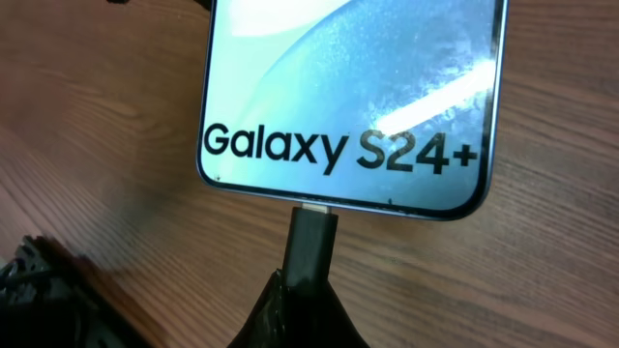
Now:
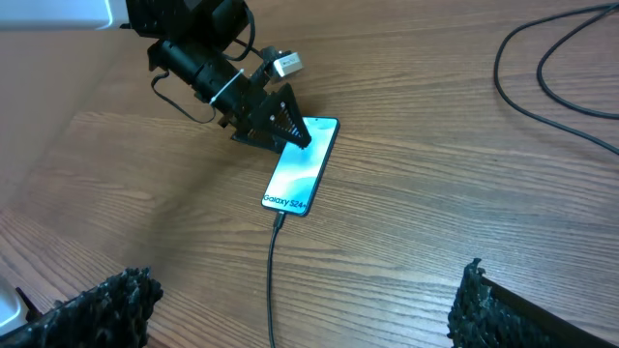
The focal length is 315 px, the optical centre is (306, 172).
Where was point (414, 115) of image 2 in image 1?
[574, 34]
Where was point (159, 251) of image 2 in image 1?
[146, 194]
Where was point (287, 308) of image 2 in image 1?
hidden
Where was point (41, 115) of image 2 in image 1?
out of view
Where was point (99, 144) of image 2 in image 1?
[68, 24]
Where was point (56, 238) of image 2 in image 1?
[24, 150]
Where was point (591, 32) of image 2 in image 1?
out of view
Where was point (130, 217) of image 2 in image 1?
[109, 137]
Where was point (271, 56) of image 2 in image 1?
out of view
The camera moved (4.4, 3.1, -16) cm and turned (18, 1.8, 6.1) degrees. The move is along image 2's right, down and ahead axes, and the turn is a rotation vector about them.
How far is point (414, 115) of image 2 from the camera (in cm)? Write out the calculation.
Match in image 1: (574, 34)
Lens distortion: small
Without the rotation = (574, 34) rotated by (-18, -1.8, -6.1) degrees = (525, 119)
Parallax in x = 525 - 414 = 111 px
Pixels from centre = 525 - 306 = 219 px
Depth = (focal length * move right - pixels from centre * move ahead) / parallax = (315 * 4.4 - 219 * (-16)) / 111 = (1386 - (-3504)) / 111 = 4890 / 111 = 44.1 cm
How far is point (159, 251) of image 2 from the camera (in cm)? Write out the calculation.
Match in image 1: (146, 194)
Lens distortion: small
Without the rotation = (146, 194) rotated by (-18, -1.8, -6.1) degrees = (128, 320)
Parallax in y = 320 - 251 = 69 px
Pixels from centre = 320 - 172 = 148 px
Depth = (focal length * move down - pixels from centre * move ahead) / parallax = (315 * 3.1 - 148 * (-16)) / 69 = (976.5 - (-2368)) / 69 = 3344.5 / 69 = 48.5 cm
